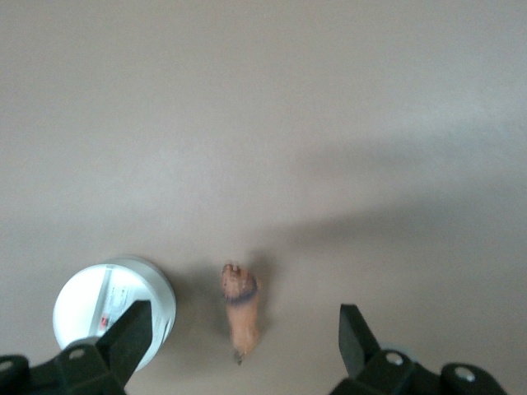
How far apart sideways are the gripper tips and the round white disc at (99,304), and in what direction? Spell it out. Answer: left six inches
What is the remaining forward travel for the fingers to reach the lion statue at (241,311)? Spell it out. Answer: five inches
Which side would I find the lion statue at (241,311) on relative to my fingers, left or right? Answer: left
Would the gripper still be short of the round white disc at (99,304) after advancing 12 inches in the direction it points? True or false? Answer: false
